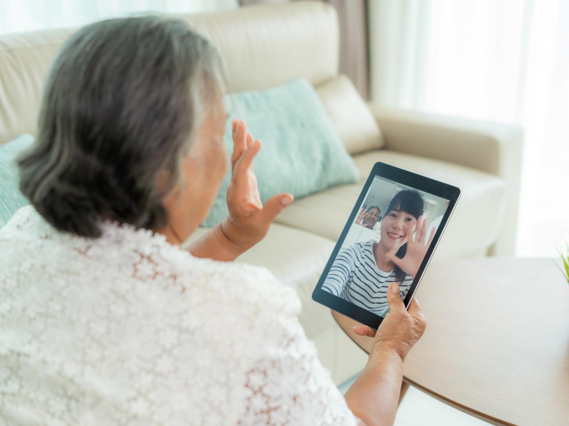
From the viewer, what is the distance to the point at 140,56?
0.61 meters

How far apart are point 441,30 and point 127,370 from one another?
8.98ft

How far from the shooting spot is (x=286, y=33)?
2.31 metres

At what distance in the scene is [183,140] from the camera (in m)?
0.62

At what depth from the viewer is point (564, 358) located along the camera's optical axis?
104 cm

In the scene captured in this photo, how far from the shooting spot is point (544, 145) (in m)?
2.73

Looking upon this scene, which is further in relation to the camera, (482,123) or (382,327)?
(482,123)

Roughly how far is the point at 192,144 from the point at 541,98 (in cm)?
246

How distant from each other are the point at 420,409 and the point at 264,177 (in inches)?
32.7

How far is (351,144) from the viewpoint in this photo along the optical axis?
2355mm

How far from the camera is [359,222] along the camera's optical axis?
3.39ft

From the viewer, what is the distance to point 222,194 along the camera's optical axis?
1.71 metres

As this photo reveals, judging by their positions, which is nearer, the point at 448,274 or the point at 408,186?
the point at 408,186

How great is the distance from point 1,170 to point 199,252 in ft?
1.73

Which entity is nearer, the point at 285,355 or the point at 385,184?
the point at 285,355

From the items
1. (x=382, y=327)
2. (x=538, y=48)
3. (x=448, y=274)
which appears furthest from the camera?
(x=538, y=48)

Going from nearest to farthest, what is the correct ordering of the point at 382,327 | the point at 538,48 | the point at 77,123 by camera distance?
the point at 77,123 → the point at 382,327 → the point at 538,48

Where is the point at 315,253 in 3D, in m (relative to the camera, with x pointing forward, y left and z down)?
(1.61, -0.09, 0.11)

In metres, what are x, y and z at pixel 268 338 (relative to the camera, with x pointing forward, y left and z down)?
(0.62, 0.02, 0.13)

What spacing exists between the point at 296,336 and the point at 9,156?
96 centimetres

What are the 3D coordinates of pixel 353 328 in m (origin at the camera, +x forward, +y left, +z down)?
(1.03, -0.12, 0.20)

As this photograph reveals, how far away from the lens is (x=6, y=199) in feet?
3.96

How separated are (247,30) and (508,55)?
1.32 meters
